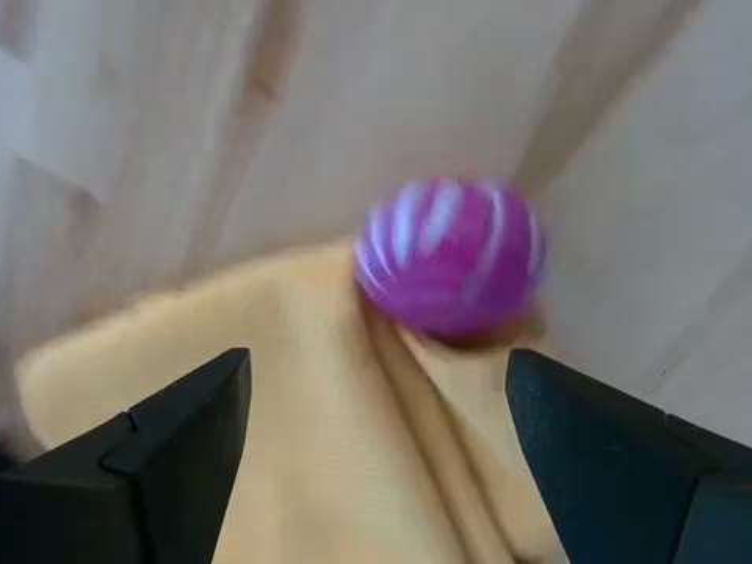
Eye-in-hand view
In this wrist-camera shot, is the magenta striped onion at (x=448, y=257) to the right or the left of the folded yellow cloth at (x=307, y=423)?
Right.
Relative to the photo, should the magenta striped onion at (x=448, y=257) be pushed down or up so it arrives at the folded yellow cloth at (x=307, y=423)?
Down.
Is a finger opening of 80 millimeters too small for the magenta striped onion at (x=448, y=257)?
No.
